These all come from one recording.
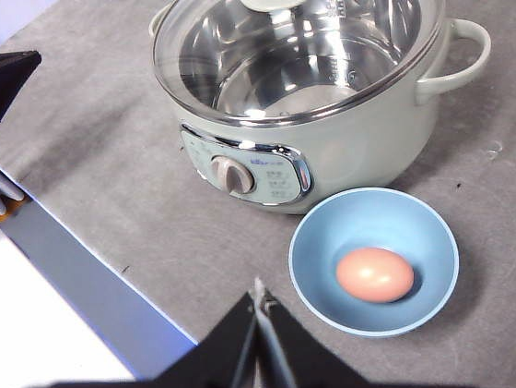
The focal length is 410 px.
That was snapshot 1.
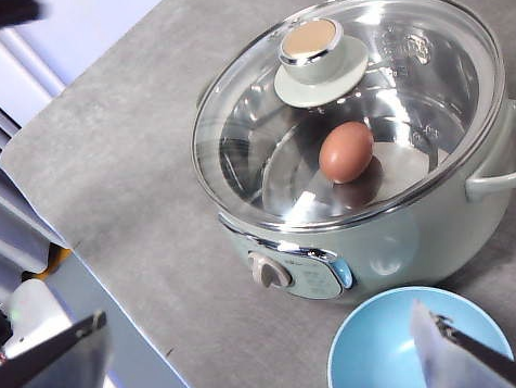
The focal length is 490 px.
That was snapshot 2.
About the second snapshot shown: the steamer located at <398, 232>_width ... 0.233 m
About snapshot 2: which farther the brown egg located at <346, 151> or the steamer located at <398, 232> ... the brown egg
